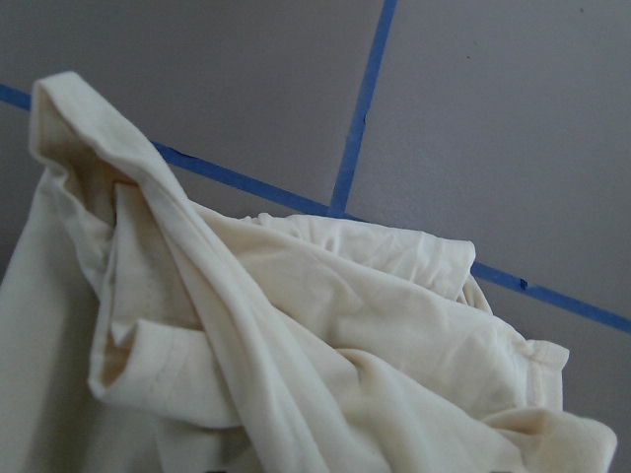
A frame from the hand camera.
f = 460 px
Which is more close to camera, point (576,382) or point (587,182)? Point (576,382)
depth of point (579,229) relative to point (195,128), how much more Around 5.3 centimetres
What's the depth to point (335,137)? Around 29.8 centimetres
distance from camera to point (191,29)? Around 30.3 centimetres
Say the depth of point (141,77). Around 27.6 centimetres
I'm wondering how far point (141,77) is from point (191,29). Around 5.5 centimetres
